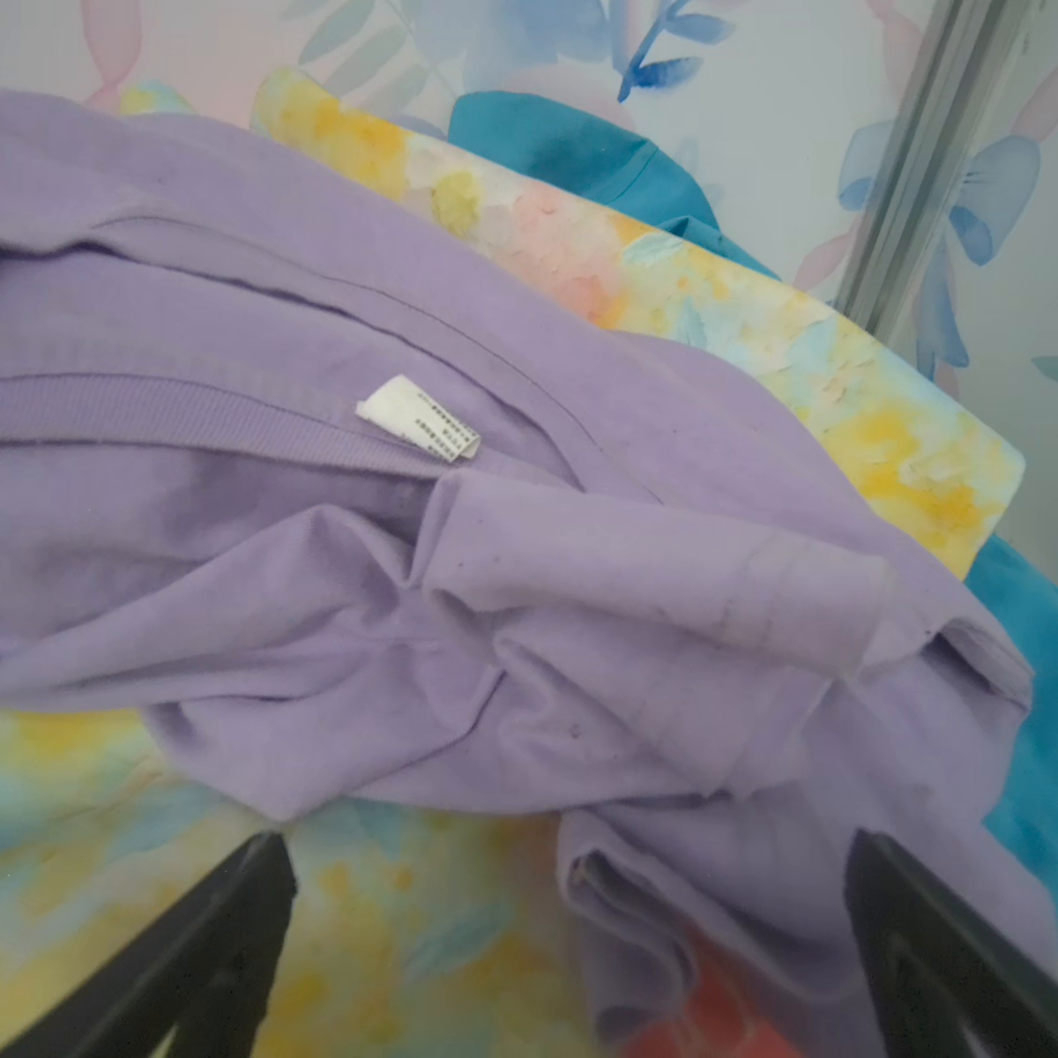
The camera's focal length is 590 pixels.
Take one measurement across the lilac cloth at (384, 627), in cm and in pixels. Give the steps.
Real size ≈ 15.8 cm
Edges: (298, 813), (538, 297)
Size in the image = √((538 − 298)² + (813 − 297)²) = 569 px
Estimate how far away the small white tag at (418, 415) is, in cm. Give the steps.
Real size ≈ 2.7 cm
Edges: (374, 392), (477, 447)
Size in the image = √((477 − 374)² + (447 − 392)²) = 117 px
Depth = focal length × real size ÷ size in the image = 590 × 2.7 ÷ 117 = 13.6 cm
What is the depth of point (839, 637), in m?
0.092
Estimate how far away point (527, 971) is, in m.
0.123
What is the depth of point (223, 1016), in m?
0.084
